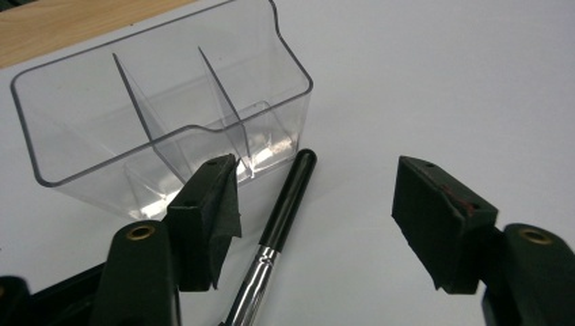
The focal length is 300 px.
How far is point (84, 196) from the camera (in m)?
0.129
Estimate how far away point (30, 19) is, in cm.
29.8
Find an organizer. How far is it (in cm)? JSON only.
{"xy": [186, 93], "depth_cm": 20.1}
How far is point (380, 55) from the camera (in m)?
0.278
